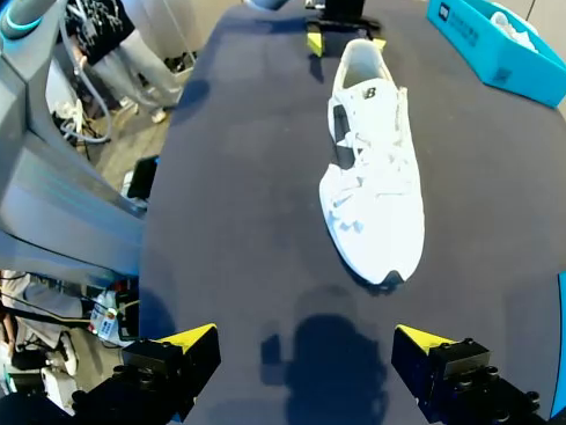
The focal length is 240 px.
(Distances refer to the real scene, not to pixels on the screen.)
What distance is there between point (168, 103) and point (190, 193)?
1.73 m

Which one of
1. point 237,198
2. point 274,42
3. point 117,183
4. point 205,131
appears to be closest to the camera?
point 237,198

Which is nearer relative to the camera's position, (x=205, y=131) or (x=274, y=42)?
(x=205, y=131)

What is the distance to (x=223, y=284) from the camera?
279mm

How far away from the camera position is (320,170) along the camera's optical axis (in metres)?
0.31

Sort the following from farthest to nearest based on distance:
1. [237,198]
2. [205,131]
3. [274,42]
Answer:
[274,42]
[205,131]
[237,198]

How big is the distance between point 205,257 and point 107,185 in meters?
0.55

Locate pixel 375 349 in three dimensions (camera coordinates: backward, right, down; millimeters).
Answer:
(-219, 98, 146)

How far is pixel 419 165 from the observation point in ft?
0.95

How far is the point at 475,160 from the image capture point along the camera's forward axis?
0.912 ft

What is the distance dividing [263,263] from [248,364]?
12.1 cm

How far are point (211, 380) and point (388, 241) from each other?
0.26 meters

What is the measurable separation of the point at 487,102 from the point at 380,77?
0.28 meters

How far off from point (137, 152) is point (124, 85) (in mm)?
533

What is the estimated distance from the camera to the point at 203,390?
0.753 feet

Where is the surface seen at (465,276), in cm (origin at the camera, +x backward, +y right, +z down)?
(-22.5, 21.9, 7.1)

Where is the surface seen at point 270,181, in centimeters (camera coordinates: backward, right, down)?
(-32.0, -1.7, -4.1)

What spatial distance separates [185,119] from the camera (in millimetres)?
408

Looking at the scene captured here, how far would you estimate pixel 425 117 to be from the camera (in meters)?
0.32

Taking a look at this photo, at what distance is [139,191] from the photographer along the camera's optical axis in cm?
90.3

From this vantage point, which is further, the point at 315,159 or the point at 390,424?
the point at 315,159

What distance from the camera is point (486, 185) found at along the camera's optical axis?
10.25 inches
